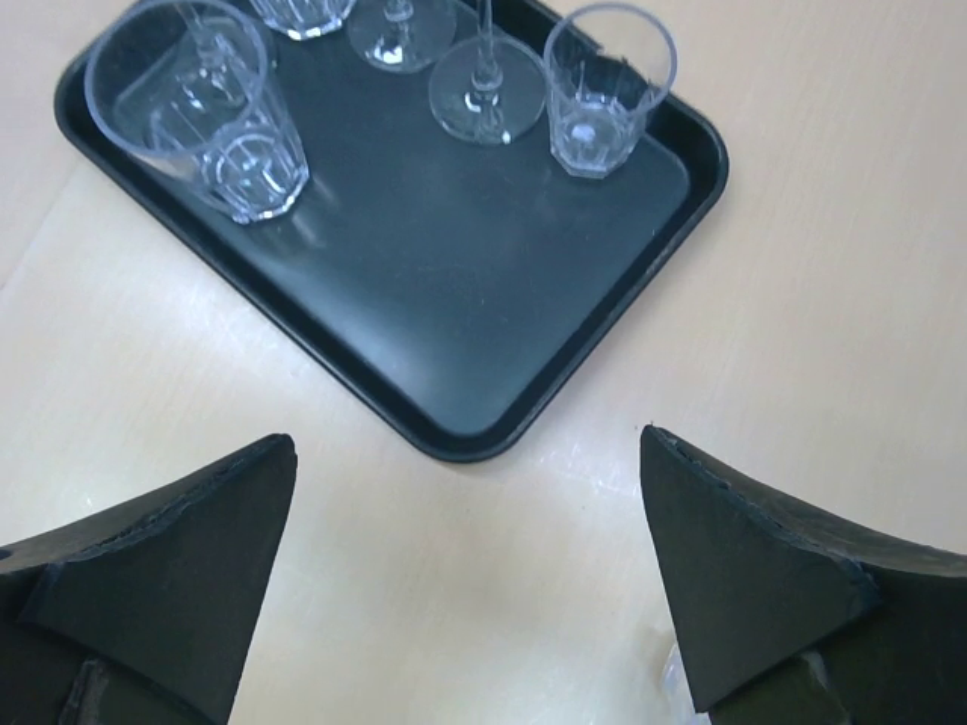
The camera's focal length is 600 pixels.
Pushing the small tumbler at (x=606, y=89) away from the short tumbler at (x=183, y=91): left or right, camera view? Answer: Right
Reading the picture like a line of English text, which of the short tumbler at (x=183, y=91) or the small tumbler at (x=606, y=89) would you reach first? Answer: The short tumbler
